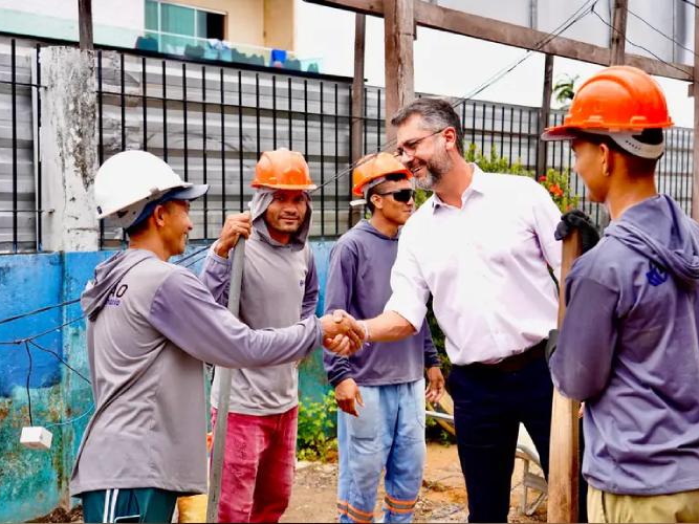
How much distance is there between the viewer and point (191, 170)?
277 inches

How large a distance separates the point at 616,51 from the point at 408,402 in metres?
4.62

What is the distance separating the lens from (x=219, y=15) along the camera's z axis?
624 inches

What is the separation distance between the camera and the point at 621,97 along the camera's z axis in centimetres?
245

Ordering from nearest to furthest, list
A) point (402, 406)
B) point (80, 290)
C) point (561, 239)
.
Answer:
point (561, 239), point (402, 406), point (80, 290)

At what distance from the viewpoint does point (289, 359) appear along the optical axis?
3.28 m

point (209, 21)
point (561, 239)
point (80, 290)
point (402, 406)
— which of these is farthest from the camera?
point (209, 21)

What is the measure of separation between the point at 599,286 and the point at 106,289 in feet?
5.59

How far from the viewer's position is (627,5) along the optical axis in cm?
792

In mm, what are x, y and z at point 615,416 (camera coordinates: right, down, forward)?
(737, 428, 2325)

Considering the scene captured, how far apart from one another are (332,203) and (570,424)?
5.51 metres

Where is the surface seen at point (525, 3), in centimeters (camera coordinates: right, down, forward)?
(147, -216, 702)

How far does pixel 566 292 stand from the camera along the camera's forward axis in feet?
7.82

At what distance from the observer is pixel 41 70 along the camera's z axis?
19.0ft

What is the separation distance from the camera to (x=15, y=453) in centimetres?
548

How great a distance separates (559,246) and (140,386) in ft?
5.98

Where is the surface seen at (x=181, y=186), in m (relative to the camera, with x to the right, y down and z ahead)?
(-0.62, -0.28, 3.12)

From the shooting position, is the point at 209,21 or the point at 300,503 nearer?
the point at 300,503

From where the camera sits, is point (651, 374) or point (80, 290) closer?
point (651, 374)

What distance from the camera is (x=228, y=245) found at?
14.1 feet

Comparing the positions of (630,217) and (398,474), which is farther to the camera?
(398,474)

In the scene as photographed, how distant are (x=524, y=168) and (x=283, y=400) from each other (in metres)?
6.82

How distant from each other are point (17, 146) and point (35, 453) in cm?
209
